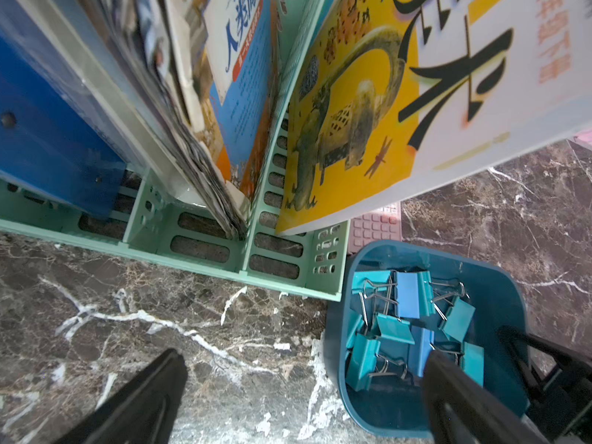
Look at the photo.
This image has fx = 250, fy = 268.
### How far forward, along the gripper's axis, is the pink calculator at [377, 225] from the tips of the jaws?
8.6 in

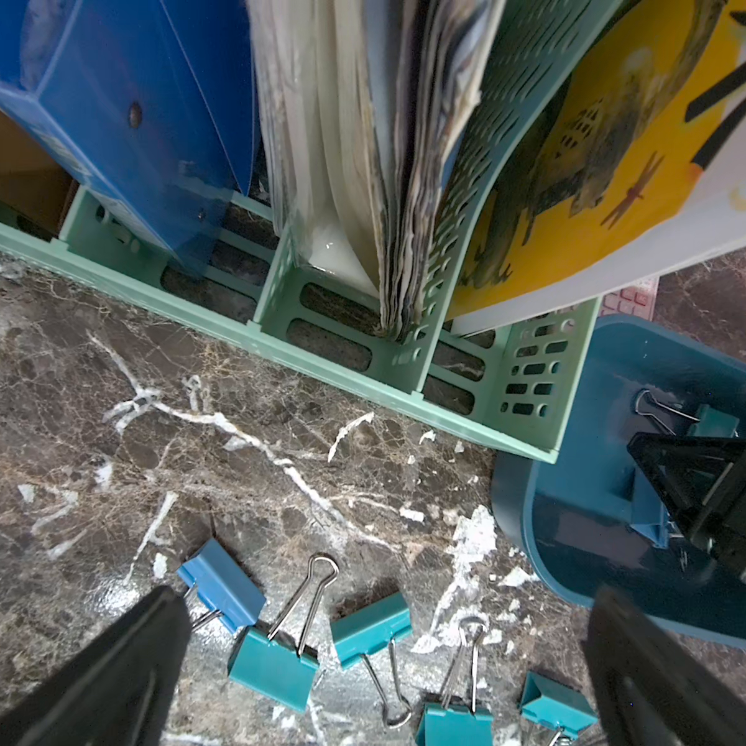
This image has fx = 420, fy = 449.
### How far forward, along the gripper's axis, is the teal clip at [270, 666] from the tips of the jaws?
3.5 in

